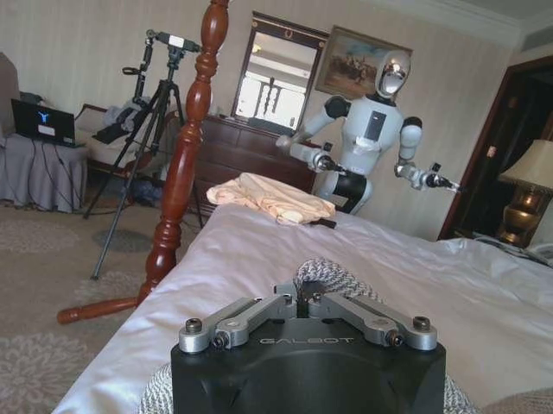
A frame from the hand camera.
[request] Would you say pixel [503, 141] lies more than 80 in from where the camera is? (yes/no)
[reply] Yes
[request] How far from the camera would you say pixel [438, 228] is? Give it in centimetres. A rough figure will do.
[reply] Close to 369 cm.
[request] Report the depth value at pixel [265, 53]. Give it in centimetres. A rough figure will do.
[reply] Pixel [265, 53] sits about 323 cm away.
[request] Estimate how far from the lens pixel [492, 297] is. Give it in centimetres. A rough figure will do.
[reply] It's roughly 103 cm from the lens.
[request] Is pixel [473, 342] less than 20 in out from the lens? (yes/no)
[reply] No
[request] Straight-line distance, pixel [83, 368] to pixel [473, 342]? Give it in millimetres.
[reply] ~1141 mm
